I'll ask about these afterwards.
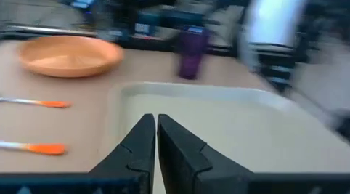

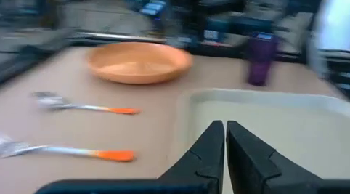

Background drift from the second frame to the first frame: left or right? left
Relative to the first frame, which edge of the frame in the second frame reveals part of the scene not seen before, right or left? left
